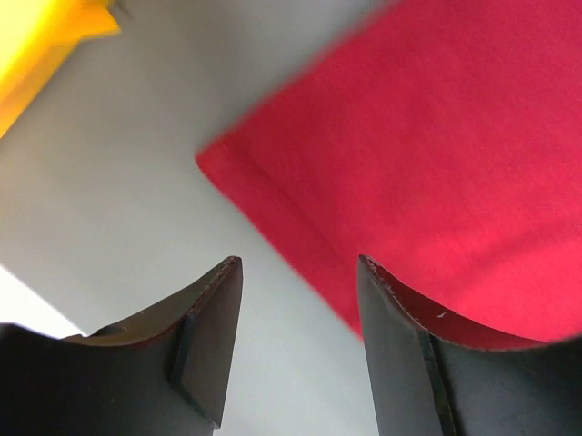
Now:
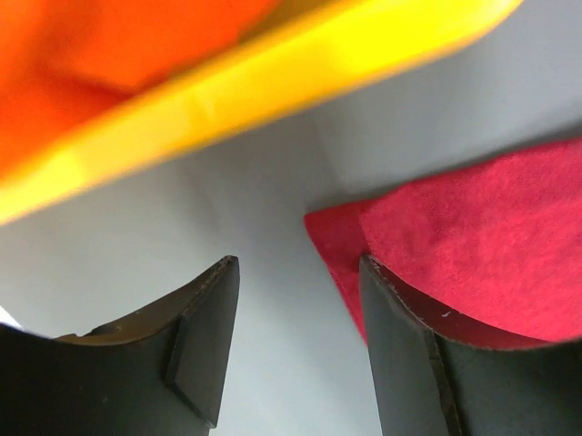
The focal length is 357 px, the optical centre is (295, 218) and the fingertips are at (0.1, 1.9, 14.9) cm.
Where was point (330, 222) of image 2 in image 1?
[221, 157]
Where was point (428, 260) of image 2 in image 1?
[318, 179]
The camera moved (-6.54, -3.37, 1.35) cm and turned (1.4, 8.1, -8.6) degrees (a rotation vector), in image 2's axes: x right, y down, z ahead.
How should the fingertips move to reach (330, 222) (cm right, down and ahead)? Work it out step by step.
Same point in image 1: (221, 157)
Lens distortion: small
Without the rotation = (221, 157) rotated by (-1.4, -8.1, 8.6) degrees = (177, 149)
Shift in x = 177 - 330 = -153 px
Pixels from centre = 177 - 295 = -118 px
Depth = (focal length * move right - pixels from centre * move ahead) / shift = (357 * (-6.54) - (-118) * 1.35) / (-153) = (-2334.78 - (-159.3)) / (-153) = -2175.48 / (-153) = 14.2 cm
Right of the camera = (x - centre x) * depth / focal length = (330 - 295) * 14.2 / 357 = 1.4 cm
Down from the camera = (y - centre y) * depth / focal length = (222 - 218) * 14.2 / 357 = 0.2 cm
From the fingertips = (right, down, depth) - fingertips = (1.4, 0.2, 14.2) - (0.1, 1.9, 14.9) = (1.3, -1.7, -0.7) cm
Is that point where the fingertips would close? maybe
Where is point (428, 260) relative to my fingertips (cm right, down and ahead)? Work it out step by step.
Same point in image 1: (318, 179)
Lens distortion: small
Without the rotation = (318, 179) rotated by (-1.4, -8.1, 8.6) degrees = (273, 188)
Shift in x = 273 - 428 = -155 px
Pixels from centre = 273 - 295 = -22 px
Depth = (focal length * move right - pixels from centre * move ahead) / shift = (357 * (-6.54) - (-22) * 1.35) / (-155) = (-2334.78 - (-29.7)) / (-155) = -2305.08 / (-155) = 14.9 cm
Right of the camera = (x - centre x) * depth / focal length = (428 - 295) * 14.9 / 357 = 5.6 cm
Down from the camera = (y - centre y) * depth / focal length = (260 - 218) * 14.9 / 357 = 1.8 cm
From the fingertips = (right, down, depth) - fingertips = (5.6, 1.8, 14.9) - (0.1, 1.9, 14.9) = (5.5, -0.1, 0.0) cm
Is that point where the fingertips would close? no
